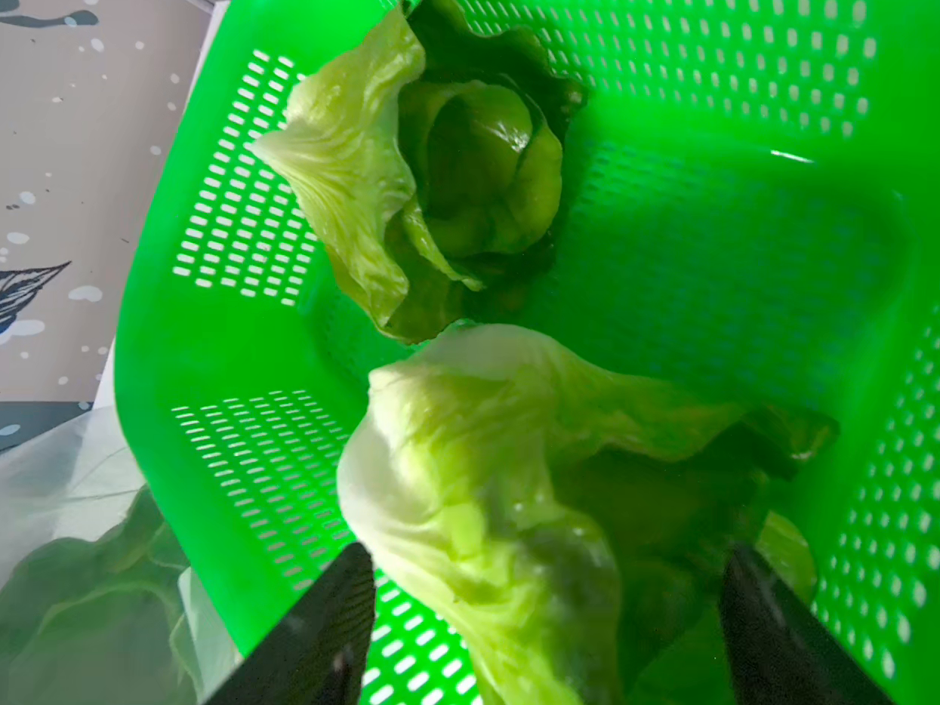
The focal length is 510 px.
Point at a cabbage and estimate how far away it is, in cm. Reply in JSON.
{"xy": [412, 149], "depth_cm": 17.9}
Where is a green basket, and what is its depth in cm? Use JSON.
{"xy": [915, 181], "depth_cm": 16.3}
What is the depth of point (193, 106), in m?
0.28
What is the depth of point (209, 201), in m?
0.28
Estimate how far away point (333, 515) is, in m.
0.22
